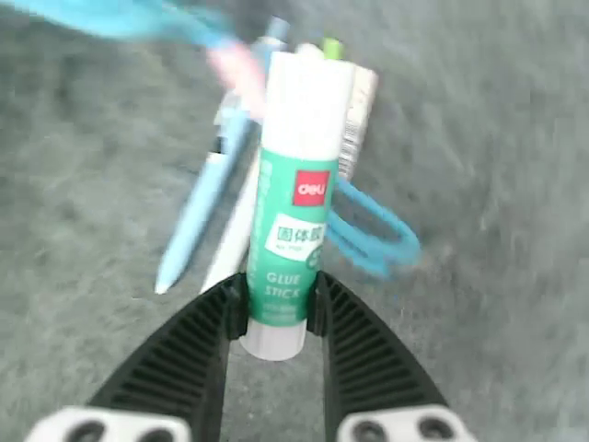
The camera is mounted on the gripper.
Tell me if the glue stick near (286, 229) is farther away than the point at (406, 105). No
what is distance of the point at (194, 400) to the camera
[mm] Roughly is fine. Roughly 79 mm.
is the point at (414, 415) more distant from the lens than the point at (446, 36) No
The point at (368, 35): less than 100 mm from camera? No
